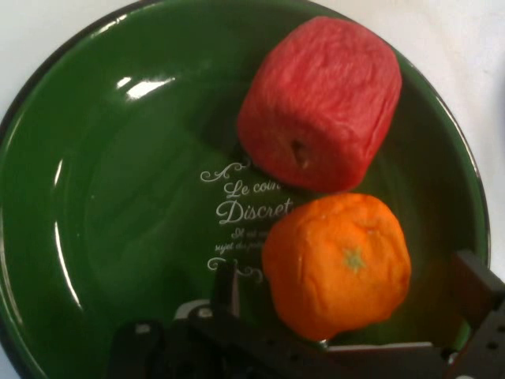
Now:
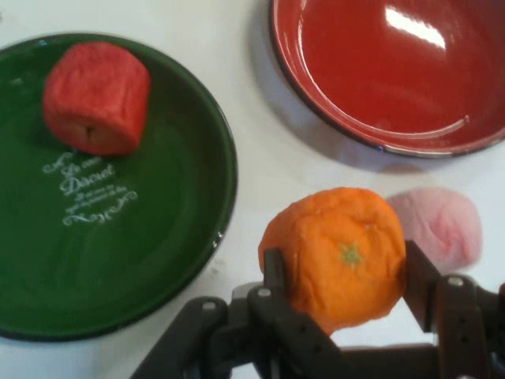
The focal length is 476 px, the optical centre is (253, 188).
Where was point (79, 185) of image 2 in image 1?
[241, 215]
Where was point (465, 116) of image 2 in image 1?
out of view
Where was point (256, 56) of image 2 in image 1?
out of view
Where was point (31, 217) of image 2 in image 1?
[165, 241]
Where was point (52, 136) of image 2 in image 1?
[224, 133]
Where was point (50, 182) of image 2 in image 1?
[205, 198]
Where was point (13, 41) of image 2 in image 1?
out of view
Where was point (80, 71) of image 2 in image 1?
[325, 58]
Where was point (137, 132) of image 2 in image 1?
[364, 172]
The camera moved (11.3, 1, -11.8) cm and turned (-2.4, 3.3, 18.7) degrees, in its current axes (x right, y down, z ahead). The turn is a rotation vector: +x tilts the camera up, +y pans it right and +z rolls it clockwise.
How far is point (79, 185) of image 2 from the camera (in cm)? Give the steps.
Same point in image 1: (241, 215)
Lens distortion: small
With the camera's turn undone = (241, 215) rotated by (2.4, -3.3, -18.7) degrees = (220, 202)
Shift in x = 220 - 79 = 141 px
Pixels from centre = 220 - 253 = -33 px
Depth = (focal length × move right - pixels from centre × move ahead) / shift = (476 × 11.3 - (-33) × (-11.8)) / 141 = (5378.8 - 389.4) / 141 = 4989.4 / 141 = 35.4 cm
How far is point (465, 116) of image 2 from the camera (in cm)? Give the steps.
Same point in image 1: out of view, so can't triangulate
Depth ≈ 41.3 cm
